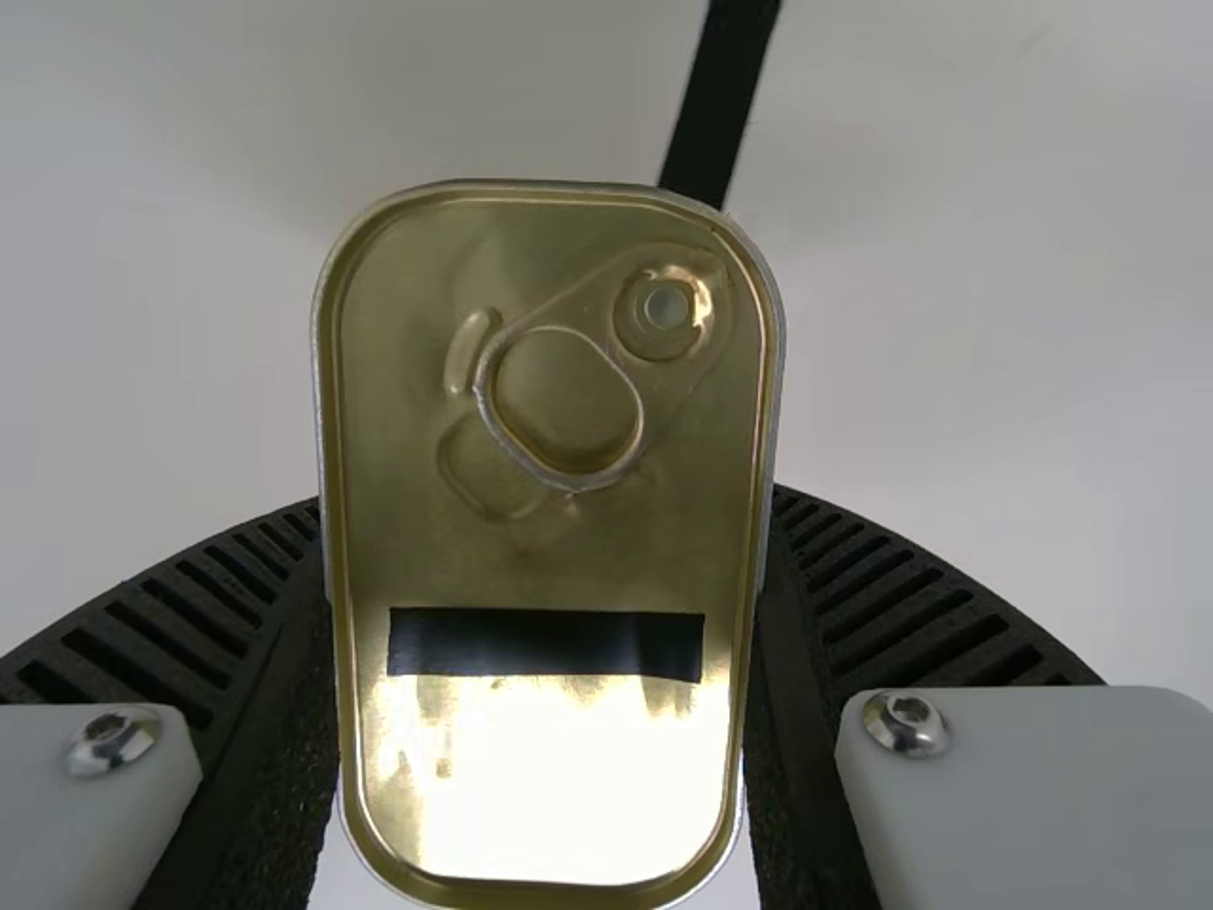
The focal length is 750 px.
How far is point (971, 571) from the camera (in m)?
0.24
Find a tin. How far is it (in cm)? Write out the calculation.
Position in the image: (548, 550)
Opposite edges: (326, 545), (764, 545)
Size in the image = 764 - 326 = 438 px
Physical size: about 5.3 cm
Distance from the camera = focal length * physical size / size in the image = 750 * 5.3 / 438 = 9.1 cm
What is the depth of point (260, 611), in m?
0.09
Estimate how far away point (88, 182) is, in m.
0.19
